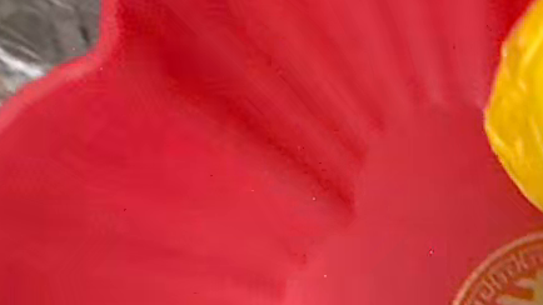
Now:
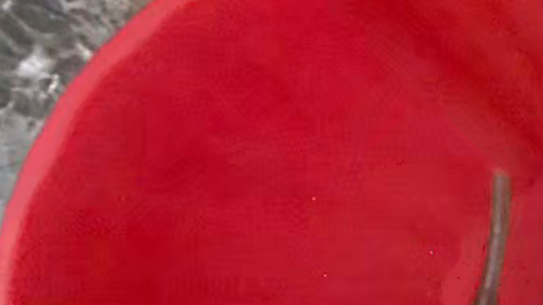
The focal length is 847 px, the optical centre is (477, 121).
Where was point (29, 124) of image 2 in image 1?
out of view
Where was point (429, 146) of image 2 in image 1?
[251, 205]
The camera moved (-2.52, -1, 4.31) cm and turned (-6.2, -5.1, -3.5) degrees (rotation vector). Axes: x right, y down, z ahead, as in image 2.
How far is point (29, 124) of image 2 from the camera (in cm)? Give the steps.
In image 1: out of view, so can't triangulate
Depth ~ 15.7 cm
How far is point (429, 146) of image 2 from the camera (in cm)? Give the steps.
In image 1: (251, 205)
Lens distortion: small
With the camera's turn undone = (251, 205) rotated by (6.2, 5.1, 3.5) degrees = (329, 101)
Disparity in x = 329 - 429 = -100 px
Pixels from centre = 329 - 477 = -148 px
Depth = (focal length * move right - pixels from centre * move ahead) / disparity = (847 * (-2.52) - (-148) * 4.31) / (-100) = (-2134.44 - (-637.88)) / (-100) = -1496.56 / (-100) = 15.0 cm
